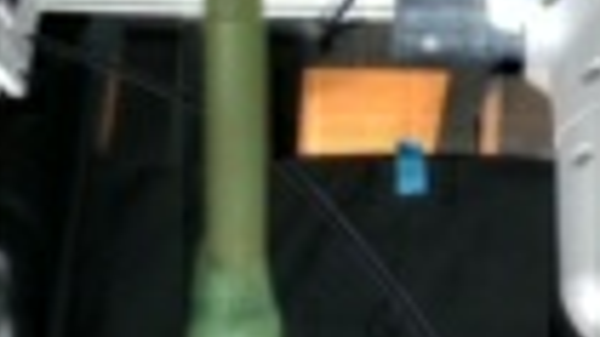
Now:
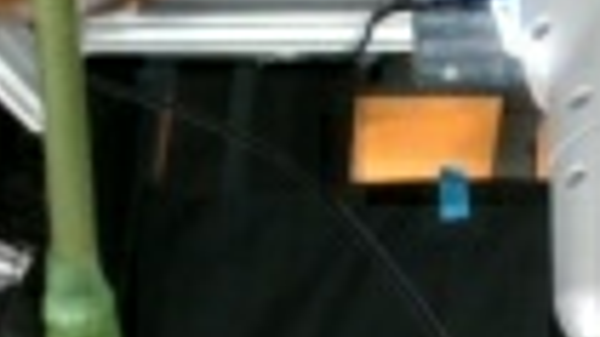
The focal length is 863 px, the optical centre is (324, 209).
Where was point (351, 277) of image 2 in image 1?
[305, 251]
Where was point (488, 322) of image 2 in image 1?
[443, 299]
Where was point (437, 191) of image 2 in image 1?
[392, 164]
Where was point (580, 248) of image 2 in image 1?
[587, 230]
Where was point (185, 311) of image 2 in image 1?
[133, 284]
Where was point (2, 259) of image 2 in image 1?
out of view
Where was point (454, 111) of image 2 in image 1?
[403, 85]
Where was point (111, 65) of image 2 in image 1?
[55, 25]
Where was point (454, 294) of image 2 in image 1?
[409, 270]
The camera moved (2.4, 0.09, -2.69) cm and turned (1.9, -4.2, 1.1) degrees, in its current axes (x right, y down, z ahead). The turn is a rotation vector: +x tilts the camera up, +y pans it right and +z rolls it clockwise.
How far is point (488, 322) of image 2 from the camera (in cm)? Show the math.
Match in image 1: (443, 299)
Lens distortion: small
Without the rotation = (443, 299) rotated by (-1.9, 4.2, -1.1) degrees = (511, 326)
Disparity in x = 511 − 488 = 23 px
Pixels from centre = 511 − 324 = 187 px
Depth = (focal length × move right − pixels from centre × move ahead) / disparity = (863 × 2.4 − 187 × (-2.69)) / 23 = (2071.2 − (-503.03)) / 23 = 2574.23 / 23 = 111.9 cm
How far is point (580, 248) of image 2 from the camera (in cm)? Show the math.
Match in image 1: (587, 230)
Lens distortion: small
Without the rotation = (587, 230) rotated by (-1.9, 4.2, -1.1) degrees = (659, 254)
Disparity in x = 659 − 580 = 79 px
Pixels from centre = 659 − 324 = 335 px
Depth = (focal length × move right − pixels from centre × move ahead) / disparity = (863 × 2.4 − 335 × (-2.69)) / 79 = (2071.2 − (-901.15)) / 79 = 2972.35 / 79 = 37.6 cm
